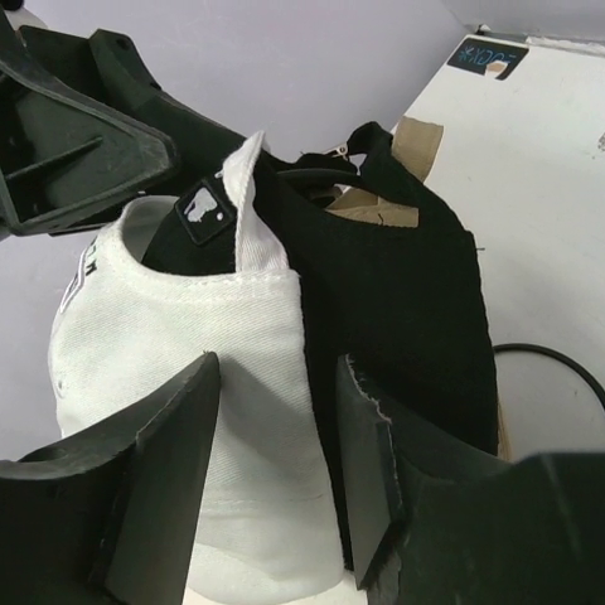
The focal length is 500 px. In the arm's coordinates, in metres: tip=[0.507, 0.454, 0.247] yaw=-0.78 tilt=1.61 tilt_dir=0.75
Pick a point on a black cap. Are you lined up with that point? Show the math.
Black cap: at (398, 290)
Going straight down, the gripper lands at: (276, 364)
Error right in the picture ≈ 0.034 m
Error up in the picture ≈ 0.020 m
Picture right, in the arm's axes = (cos(yaw), sin(yaw)) = (cos(-0.78), sin(-0.78)) = (0.711, -0.703)
Picture up, in the arm's axes = (-sin(yaw), cos(yaw)) = (0.703, 0.711)
Move = error right × picture right + error up × picture up = 0.034 × (0.711, -0.703) + 0.020 × (0.703, 0.711) = (0.038, -0.010) m
Target = tip + move = (0.507, 0.454) + (0.038, -0.010) = (0.545, 0.444) m
Distance to move = √(0.038² + (-0.010)²) = 0.039 m
Lined up (within 0.02 m)? 0.039 ≥ 0.02, so no
